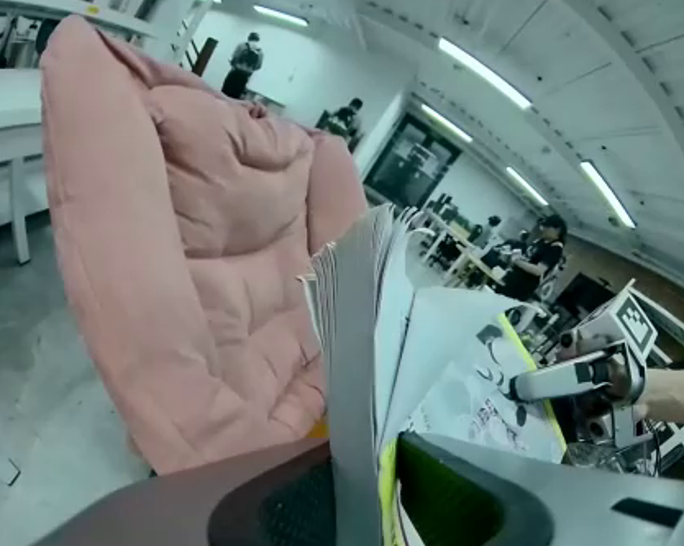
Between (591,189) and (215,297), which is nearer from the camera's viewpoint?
(215,297)

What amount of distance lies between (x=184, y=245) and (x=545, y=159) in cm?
551.6

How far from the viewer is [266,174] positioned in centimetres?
38.9

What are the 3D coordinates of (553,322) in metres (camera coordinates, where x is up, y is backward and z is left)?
(-0.767, -3.346, -3.694)

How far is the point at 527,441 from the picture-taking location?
147 millimetres

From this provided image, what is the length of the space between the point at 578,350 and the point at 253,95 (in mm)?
5743

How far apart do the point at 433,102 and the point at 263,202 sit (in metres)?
5.848

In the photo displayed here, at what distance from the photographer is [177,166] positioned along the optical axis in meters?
0.246

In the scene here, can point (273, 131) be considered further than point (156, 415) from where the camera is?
Yes

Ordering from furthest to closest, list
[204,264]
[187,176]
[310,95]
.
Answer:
[310,95] > [204,264] > [187,176]

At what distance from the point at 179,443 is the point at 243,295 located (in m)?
0.278

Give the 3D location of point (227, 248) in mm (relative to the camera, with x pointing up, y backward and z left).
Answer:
(39, -365, 172)

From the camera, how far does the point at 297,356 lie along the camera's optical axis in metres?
0.508

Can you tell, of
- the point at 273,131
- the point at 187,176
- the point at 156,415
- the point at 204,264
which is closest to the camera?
the point at 156,415

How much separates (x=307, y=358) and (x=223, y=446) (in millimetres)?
391

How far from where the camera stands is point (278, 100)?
14.131 feet

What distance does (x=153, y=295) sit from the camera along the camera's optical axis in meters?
0.151

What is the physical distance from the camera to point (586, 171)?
221.5cm

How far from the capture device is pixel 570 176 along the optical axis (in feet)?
10.689

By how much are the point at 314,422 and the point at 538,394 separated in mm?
408

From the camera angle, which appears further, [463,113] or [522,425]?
[463,113]

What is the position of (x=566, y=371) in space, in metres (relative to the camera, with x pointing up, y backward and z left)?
(-0.083, -0.156, -0.200)

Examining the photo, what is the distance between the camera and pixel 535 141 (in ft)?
10.964
